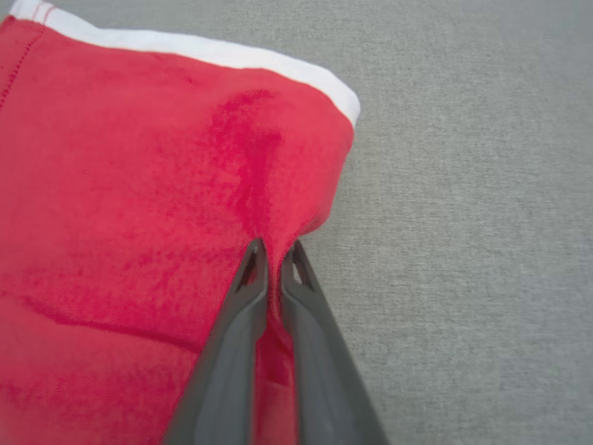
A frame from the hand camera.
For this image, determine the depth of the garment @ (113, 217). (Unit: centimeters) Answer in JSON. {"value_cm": 11.7}
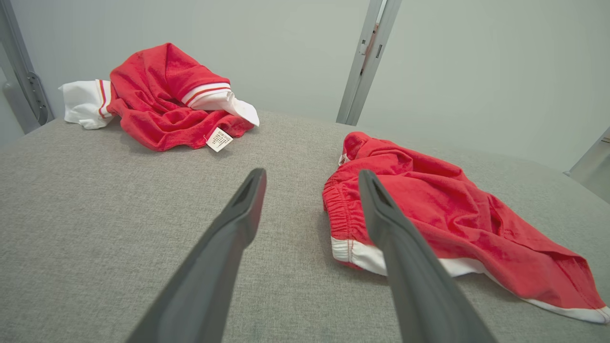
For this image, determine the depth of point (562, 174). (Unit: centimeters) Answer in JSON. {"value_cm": 53.0}
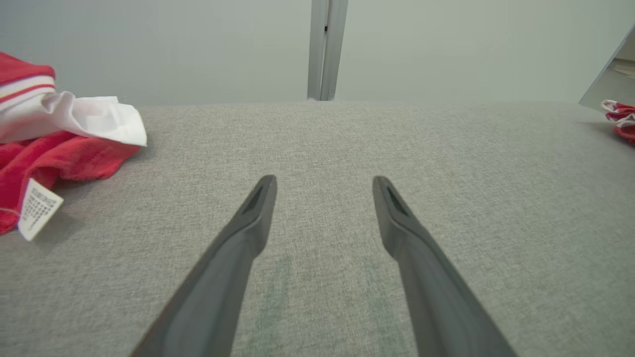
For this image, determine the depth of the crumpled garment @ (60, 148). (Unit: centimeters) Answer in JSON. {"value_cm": 14.5}
